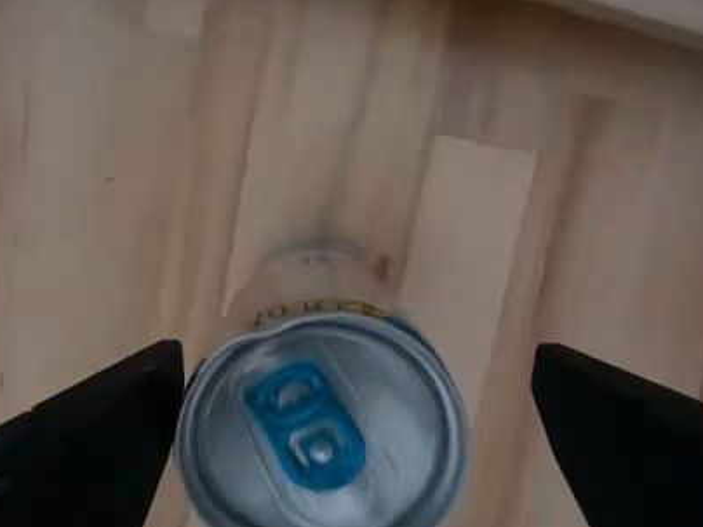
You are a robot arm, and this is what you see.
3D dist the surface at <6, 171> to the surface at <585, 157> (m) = 0.23
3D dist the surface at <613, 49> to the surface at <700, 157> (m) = 0.06
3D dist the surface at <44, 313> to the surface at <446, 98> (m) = 0.18
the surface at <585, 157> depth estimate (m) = 0.23
